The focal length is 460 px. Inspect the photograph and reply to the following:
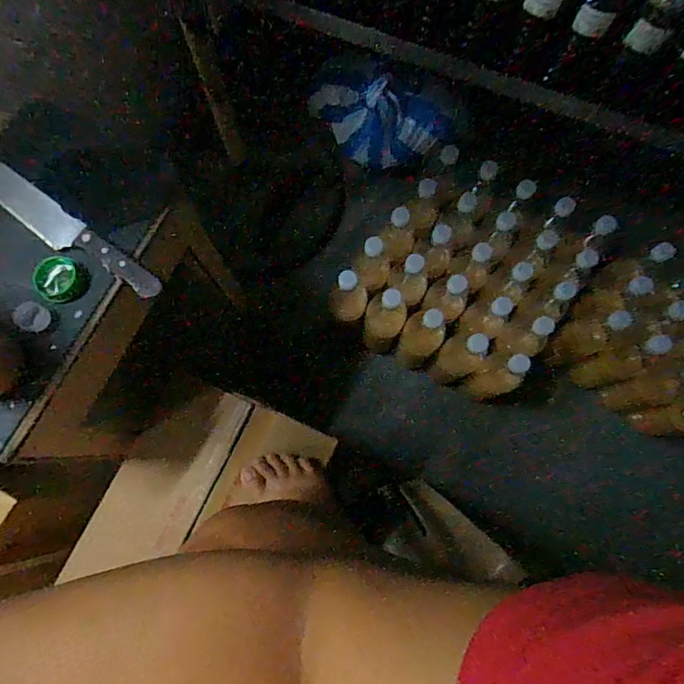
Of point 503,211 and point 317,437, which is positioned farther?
point 503,211

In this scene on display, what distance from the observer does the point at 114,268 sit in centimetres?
51.1

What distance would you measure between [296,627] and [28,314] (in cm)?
45.9

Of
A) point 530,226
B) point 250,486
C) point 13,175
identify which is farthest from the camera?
point 530,226

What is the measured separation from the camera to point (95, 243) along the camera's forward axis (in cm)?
52.5

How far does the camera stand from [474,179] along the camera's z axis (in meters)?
0.886

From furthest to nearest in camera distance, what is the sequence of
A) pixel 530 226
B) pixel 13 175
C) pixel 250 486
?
pixel 530 226
pixel 250 486
pixel 13 175

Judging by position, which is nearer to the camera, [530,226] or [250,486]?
[250,486]

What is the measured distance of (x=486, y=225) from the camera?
0.903m

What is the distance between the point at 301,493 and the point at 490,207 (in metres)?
0.630

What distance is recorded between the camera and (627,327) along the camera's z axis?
2.716ft

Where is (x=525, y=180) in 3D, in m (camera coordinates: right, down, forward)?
(0.333, -0.293, 0.836)

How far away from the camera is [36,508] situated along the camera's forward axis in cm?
64.3

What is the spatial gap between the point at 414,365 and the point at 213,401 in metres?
0.420

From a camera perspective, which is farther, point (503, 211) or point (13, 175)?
point (503, 211)

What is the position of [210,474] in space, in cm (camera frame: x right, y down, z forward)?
(-19.5, 19.7, 68.6)

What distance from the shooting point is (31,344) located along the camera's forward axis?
0.519 meters

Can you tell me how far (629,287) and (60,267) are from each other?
870 millimetres

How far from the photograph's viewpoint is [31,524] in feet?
2.089

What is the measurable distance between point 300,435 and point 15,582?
42.6cm

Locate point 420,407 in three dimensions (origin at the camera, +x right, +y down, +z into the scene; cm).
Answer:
(16.5, 13.7, 96.2)

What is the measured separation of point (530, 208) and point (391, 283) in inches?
11.53

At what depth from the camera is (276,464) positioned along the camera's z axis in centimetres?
67.6
